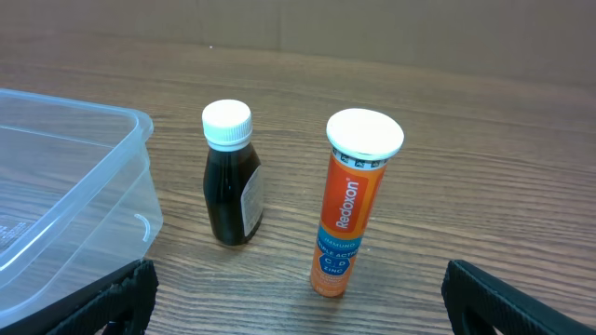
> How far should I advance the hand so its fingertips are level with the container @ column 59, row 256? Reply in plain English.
Around 4.9 cm forward.
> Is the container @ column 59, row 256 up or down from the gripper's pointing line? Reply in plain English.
In the gripper's own frame, pointing straight at the container @ column 59, row 256 requires the gripper to move down.
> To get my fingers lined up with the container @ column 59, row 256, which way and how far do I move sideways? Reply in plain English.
Roughly 12.3 cm to the left.
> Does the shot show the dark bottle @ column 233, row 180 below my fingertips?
No.
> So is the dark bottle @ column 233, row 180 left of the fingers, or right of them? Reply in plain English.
Looks like left.
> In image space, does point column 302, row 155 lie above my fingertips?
Yes.
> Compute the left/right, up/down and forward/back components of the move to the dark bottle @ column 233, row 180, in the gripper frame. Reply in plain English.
Move the gripper 4.2 cm to the left, 2.1 cm down and 10.5 cm forward.
